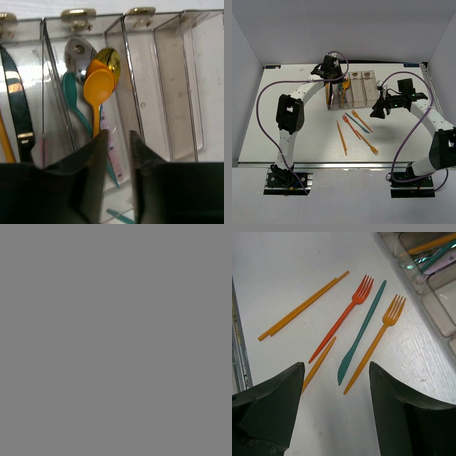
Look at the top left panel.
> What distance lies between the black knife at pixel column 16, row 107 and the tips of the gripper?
13.9 cm
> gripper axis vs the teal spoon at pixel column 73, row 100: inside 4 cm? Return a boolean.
false
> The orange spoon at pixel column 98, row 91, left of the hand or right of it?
left
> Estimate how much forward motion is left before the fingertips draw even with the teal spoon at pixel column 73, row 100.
7.1 cm
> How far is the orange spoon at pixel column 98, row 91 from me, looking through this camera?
22.3 cm
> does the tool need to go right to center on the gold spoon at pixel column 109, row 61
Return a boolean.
false
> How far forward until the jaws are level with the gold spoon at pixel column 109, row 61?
9.6 cm
